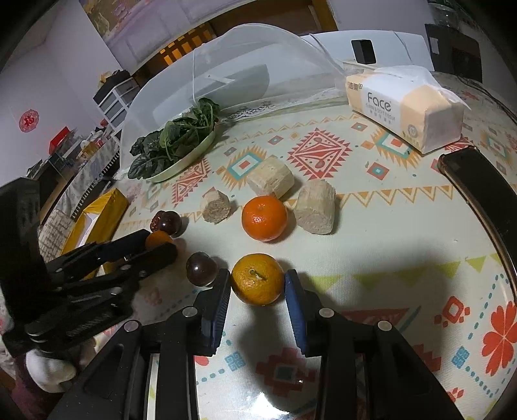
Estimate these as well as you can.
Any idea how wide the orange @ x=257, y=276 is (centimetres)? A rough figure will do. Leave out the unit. 3
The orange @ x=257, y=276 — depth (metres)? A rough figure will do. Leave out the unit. 0.11
